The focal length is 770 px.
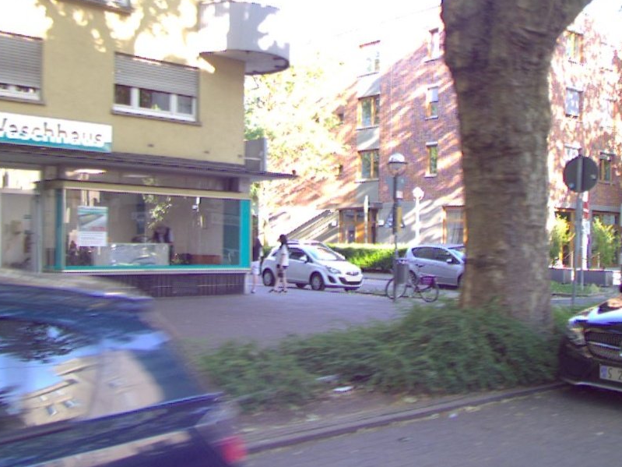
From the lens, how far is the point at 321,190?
1884 inches

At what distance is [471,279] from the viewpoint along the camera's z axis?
8619 millimetres

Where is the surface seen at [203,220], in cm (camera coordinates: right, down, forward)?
(-293, -35, 2071)

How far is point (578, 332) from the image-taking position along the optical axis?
776cm

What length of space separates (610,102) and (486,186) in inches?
1575

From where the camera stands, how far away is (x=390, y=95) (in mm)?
43832

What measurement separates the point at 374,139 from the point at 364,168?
222cm

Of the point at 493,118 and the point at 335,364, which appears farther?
the point at 493,118

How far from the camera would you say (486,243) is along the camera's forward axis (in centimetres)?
848

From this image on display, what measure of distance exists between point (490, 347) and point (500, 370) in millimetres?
238

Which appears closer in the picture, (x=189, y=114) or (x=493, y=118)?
(x=493, y=118)

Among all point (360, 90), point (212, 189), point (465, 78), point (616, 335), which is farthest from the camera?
point (360, 90)

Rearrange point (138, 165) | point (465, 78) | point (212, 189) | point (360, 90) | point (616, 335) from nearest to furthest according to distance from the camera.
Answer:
point (616, 335)
point (465, 78)
point (138, 165)
point (212, 189)
point (360, 90)

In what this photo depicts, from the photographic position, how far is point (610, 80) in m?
44.7

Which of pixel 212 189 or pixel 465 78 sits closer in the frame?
pixel 465 78

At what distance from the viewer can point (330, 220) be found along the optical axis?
47.2m

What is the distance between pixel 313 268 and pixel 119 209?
21.2 feet

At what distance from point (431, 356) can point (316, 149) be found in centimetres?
4083

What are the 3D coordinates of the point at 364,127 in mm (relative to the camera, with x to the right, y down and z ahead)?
(3032, -5909, 45182)

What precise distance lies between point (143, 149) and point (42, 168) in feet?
10.1

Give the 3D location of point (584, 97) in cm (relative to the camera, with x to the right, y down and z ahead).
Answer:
(1459, -704, 4292)

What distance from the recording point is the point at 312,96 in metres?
48.5

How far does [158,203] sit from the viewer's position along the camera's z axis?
22337 mm
